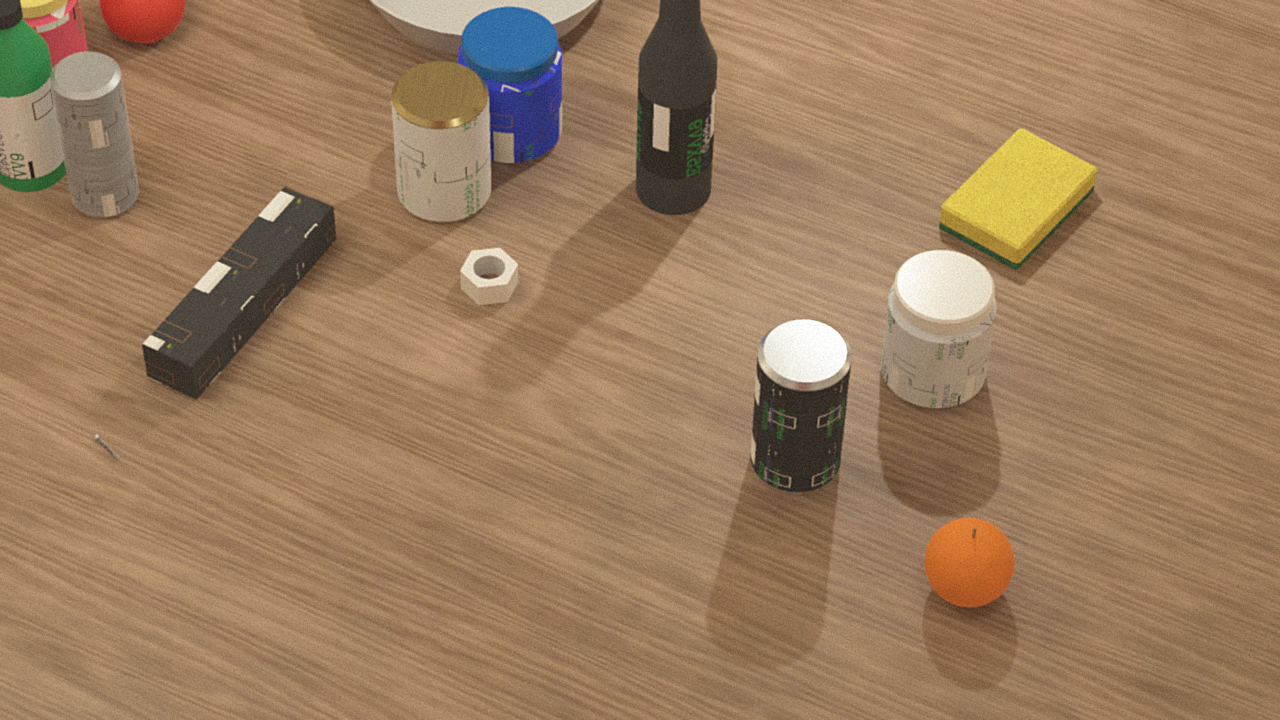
(1) Let me know whether the can located at (800, 405) is farther from the camera than 3 metres. True or false?
Solution: false
(2) I want to know how far the spot at pixel (146, 373) is from the camera.
Solution: Looking through the camera, the spot at pixel (146, 373) is about 2.23 metres away.
(3) Between the jar located at (517, 80) and the nut located at (489, 265), what's the distance?
Solution: Between the jar located at (517, 80) and the nut located at (489, 265), the distance is 0.15 metres.
(4) The spot at pixel (401, 356) to the spot at pixel (753, 642), how far?
Solution: distance from the spot at pixel (401, 356) to the spot at pixel (753, 642) is roughly 0.37 metres
(5) depth from camera for the jar located at (517, 80)
Solution: The camera is separated from the jar located at (517, 80) by 2.32 metres.
(6) Determine whether the nut located at (489, 265) is located at a distance greater than 4.3 metres from the camera. True or false?
Solution: false
(7) Please tell me the depth of the spot at pixel (401, 356) as seen from the camera.
Solution: From where the picture was taken, the spot at pixel (401, 356) is about 2.25 metres away.
